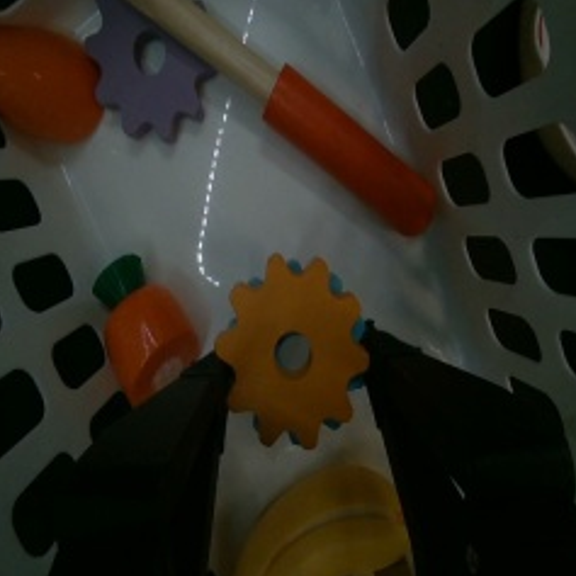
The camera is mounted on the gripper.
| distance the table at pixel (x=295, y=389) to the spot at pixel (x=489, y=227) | Not in view |
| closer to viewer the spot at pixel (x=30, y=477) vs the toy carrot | The spot at pixel (x=30, y=477) |
